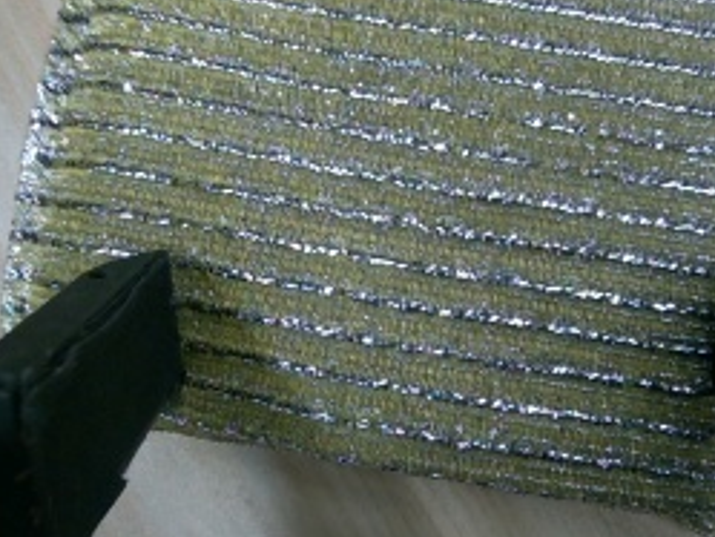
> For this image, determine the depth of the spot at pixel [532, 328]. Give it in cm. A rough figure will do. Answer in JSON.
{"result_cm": 9}
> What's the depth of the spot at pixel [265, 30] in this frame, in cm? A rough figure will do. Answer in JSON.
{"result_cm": 10}
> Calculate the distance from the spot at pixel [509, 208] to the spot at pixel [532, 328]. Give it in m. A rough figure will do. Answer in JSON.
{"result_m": 0.02}
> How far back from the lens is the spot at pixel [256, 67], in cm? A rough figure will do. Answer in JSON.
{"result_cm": 10}
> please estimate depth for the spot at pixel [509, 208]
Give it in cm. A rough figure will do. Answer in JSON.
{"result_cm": 9}
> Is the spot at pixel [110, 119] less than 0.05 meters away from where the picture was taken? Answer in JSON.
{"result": false}
